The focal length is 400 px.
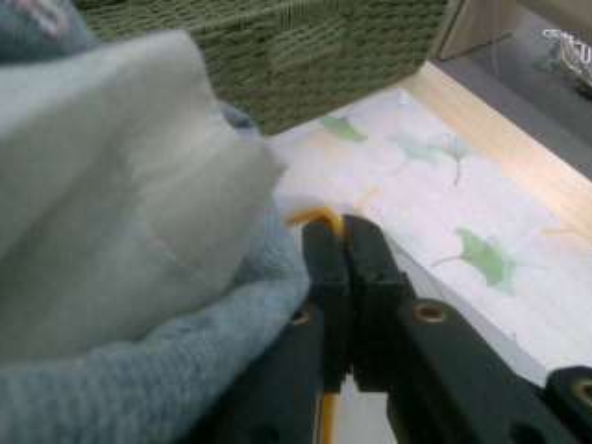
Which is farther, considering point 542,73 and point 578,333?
point 542,73

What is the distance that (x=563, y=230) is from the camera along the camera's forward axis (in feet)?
1.174

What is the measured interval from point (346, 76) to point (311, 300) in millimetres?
340

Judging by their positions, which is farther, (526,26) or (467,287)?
(526,26)

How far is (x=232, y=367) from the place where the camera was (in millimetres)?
58

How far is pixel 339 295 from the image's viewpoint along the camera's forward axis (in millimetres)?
77

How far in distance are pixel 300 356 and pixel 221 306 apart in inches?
0.58

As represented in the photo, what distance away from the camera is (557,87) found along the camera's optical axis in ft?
5.697

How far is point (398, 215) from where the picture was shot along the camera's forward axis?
0.339 m

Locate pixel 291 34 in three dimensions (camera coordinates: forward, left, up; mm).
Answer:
(298, 3, 140)

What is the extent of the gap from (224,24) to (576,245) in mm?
342

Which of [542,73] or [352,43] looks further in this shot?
[542,73]

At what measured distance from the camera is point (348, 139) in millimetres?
383

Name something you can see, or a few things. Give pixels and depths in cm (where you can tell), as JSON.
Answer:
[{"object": "denim", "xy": [49, 185]}, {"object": "green woven basket", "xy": [280, 56], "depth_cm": 30.6}]

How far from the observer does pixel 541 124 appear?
1.572 m

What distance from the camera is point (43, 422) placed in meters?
0.043

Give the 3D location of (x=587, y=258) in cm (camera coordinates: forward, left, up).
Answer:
(34.5, -25.4, -3.1)

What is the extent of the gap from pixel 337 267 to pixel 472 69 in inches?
75.53
